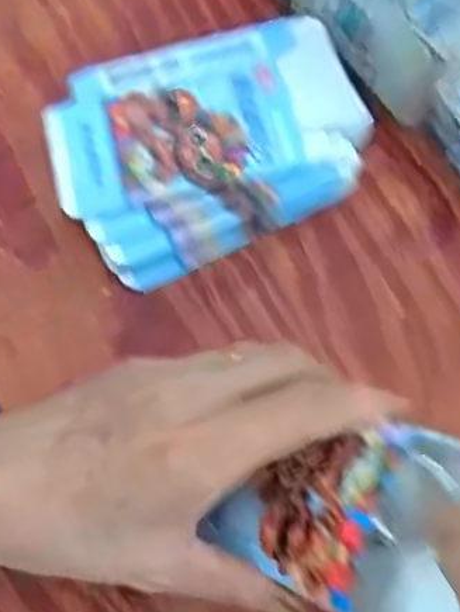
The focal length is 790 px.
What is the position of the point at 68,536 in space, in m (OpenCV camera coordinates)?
(-0.053, 0.076, 0.253)

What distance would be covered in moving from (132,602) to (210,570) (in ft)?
0.30

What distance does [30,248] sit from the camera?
1.296ft

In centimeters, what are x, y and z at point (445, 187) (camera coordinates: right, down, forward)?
(11.1, -6.1, 43.0)

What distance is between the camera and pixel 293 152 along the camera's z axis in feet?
1.28

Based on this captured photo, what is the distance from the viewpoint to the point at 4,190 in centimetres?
40.4

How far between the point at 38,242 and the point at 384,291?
0.18m

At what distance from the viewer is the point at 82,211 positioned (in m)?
0.38

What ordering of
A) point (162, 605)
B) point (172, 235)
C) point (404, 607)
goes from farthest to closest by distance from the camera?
1. point (172, 235)
2. point (162, 605)
3. point (404, 607)

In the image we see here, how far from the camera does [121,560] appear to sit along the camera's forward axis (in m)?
0.26

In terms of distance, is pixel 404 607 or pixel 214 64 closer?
pixel 404 607

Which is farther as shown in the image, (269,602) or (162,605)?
(162,605)

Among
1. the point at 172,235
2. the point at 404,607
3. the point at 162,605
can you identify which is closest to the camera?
the point at 404,607

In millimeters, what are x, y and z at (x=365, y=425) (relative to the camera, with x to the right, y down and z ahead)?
(46, 41, 274)

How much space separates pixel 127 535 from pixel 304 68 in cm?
26.4

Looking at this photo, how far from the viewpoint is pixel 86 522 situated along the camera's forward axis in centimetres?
25.2

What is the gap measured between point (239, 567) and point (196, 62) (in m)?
0.26

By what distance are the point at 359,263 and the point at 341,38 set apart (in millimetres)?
120

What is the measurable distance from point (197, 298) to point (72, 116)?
11.2 cm

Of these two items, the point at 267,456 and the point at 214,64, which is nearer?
the point at 267,456

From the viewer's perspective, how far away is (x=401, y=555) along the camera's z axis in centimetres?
26.5

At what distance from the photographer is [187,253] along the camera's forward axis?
0.39 meters

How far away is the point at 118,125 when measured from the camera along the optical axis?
0.39m
